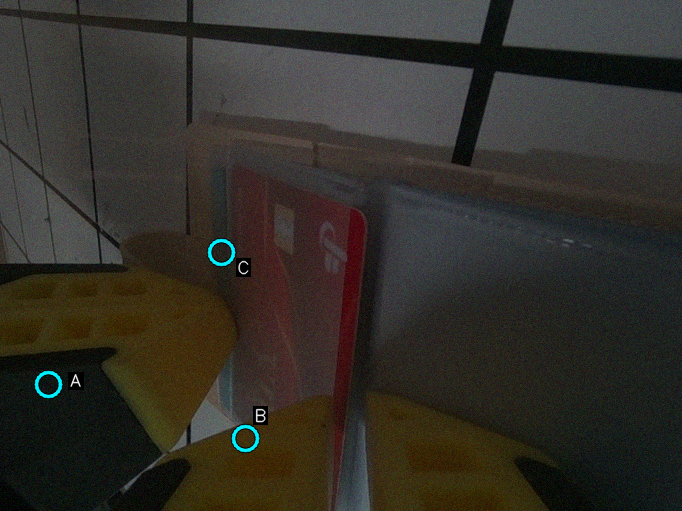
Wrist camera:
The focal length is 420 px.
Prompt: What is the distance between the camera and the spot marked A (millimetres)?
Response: 91

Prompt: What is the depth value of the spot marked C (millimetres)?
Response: 129

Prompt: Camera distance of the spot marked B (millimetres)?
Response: 71

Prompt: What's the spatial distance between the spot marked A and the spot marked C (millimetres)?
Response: 55

